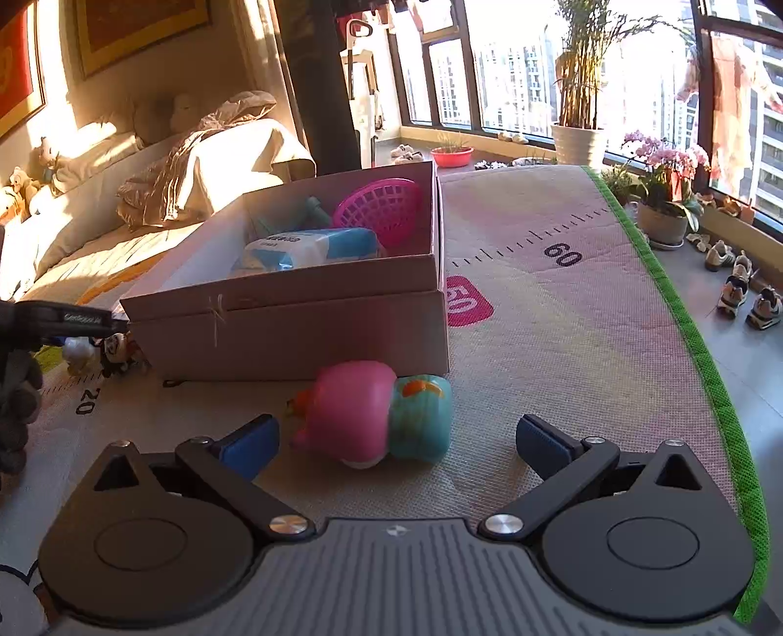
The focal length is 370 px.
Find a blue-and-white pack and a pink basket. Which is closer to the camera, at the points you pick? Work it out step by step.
Blue-and-white pack: at (313, 247), depth ≈ 22.5 cm
Pink basket: at (379, 211), depth ≈ 28.1 cm
Comparison: 22.5 < 28.1
Closer: blue-and-white pack
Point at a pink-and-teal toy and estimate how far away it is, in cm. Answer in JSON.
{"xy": [375, 414], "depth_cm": 13.6}
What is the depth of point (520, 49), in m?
2.023
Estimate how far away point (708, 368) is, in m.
0.144
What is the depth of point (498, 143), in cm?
249.8
